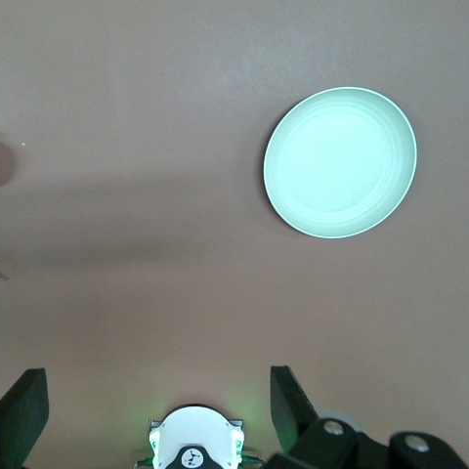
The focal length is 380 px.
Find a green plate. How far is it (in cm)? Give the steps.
Position in the image: (341, 155)
Opposite edges: (283, 219), (396, 106)
Apparent size = sqrt((396 - 283)^2 + (219 - 106)^2) = 160 px
Actual size: about 22.8 cm
Distance from the camera = focal length * actual size / apparent size = 380 * 22.8 / 160 = 54.1 cm
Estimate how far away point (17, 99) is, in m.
0.59
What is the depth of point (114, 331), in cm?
69.9
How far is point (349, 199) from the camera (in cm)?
59.4
